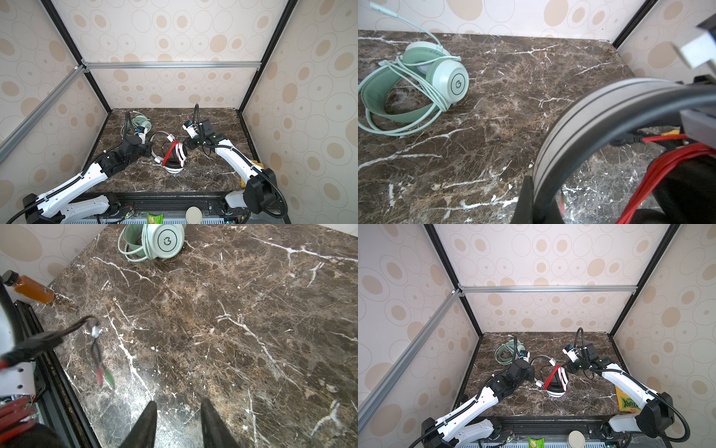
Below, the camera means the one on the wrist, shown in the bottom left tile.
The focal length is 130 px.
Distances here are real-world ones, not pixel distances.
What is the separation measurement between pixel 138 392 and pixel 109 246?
0.488m

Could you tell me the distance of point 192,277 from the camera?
1.133ft

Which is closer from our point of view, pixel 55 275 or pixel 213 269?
pixel 213 269

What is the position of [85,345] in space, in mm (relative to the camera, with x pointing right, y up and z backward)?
(-266, -29, -359)

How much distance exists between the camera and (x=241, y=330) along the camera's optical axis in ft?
0.909

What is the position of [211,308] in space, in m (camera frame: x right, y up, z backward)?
(0.079, 0.059, -0.307)

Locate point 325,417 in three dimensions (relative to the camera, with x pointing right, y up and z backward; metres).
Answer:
(0.243, -0.129, -0.208)

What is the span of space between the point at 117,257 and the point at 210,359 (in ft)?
1.459

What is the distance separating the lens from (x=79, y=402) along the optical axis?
31.9 centimetres

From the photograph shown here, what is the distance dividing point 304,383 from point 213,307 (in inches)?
8.61

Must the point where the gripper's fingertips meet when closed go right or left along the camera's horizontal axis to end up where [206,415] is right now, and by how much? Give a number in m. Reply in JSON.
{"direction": "right", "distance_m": 0.018}

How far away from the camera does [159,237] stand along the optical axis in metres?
0.316

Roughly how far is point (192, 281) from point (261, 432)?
0.337 meters

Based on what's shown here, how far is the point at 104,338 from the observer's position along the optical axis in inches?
13.85

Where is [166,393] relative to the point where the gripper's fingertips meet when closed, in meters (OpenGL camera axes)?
(-0.026, -0.070, -0.179)

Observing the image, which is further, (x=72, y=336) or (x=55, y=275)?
(x=55, y=275)

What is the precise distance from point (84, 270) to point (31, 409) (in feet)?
1.387

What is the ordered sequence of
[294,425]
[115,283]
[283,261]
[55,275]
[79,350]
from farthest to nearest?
[55,275] > [115,283] > [79,350] > [283,261] > [294,425]

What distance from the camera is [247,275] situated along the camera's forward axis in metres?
0.311

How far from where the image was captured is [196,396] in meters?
0.259

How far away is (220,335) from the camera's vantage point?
0.930 feet

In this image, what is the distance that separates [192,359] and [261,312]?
182 mm

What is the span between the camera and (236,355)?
26.5cm

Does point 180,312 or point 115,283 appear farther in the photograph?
point 115,283

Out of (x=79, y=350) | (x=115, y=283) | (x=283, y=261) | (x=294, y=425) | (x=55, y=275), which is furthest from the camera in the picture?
(x=55, y=275)

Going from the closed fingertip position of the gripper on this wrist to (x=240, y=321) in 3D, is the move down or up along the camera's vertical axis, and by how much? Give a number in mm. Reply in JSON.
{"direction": "up", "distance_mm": 78}

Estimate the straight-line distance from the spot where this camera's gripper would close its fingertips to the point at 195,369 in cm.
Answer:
18.5
